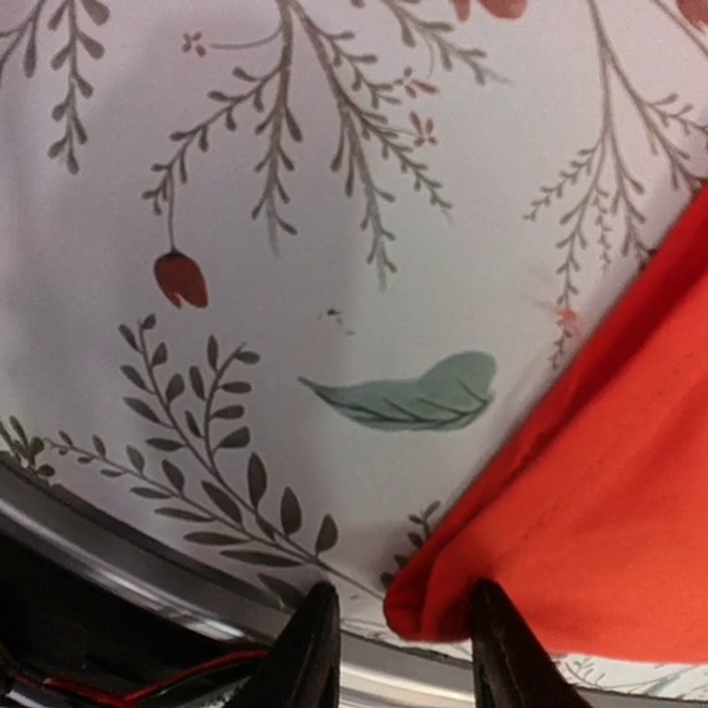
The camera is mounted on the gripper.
Question: What move do the gripper fingers need, in their own frame, to reach the orange cloth at (679, 509) in mm? Digits only. Use signs: + is right and up and forward.
Answer: 57, 18, 5

